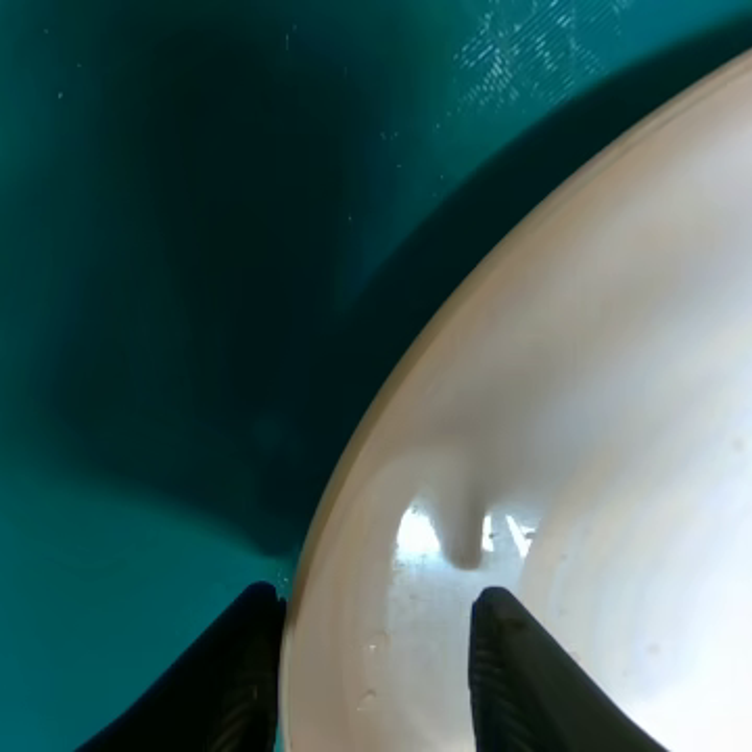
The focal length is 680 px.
lateral offset of the white plate at <711, 418> from the gripper fingers?
4.9 centimeters right.
